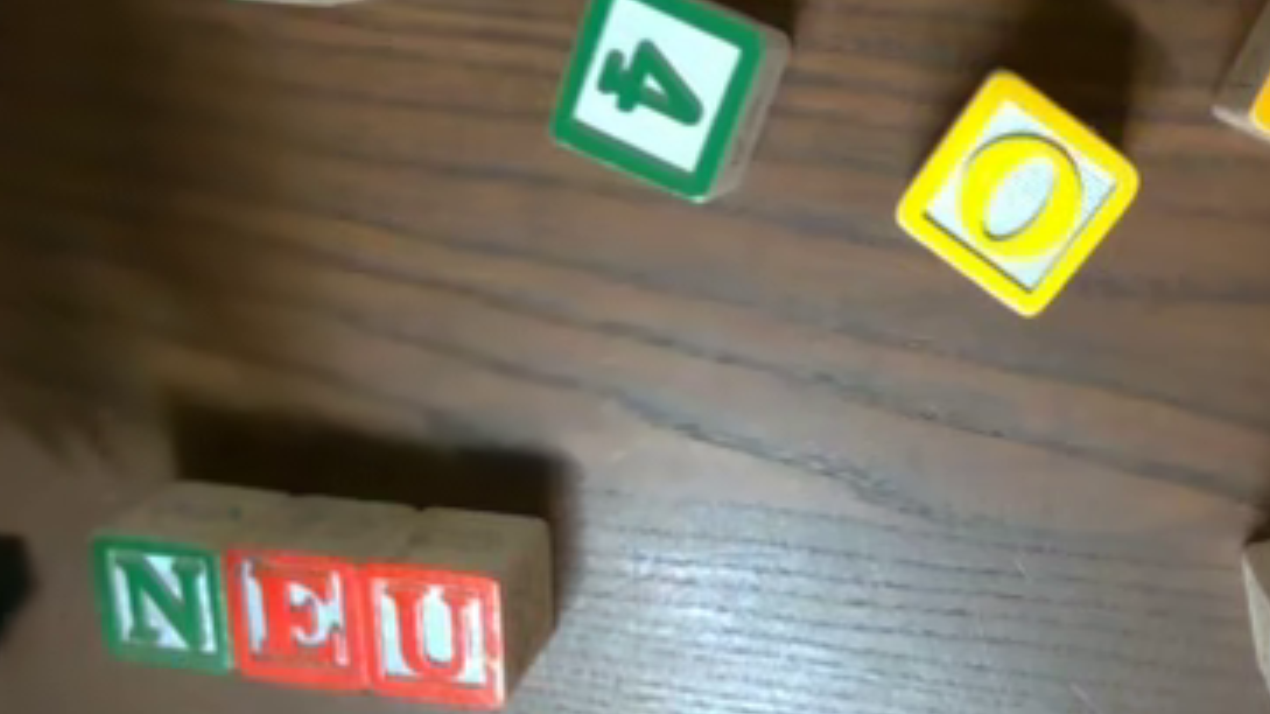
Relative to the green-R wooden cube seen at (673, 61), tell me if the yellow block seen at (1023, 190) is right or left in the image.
right
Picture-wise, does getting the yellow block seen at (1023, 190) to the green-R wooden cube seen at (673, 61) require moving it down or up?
up
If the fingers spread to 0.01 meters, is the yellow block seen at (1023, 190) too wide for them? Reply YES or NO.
YES
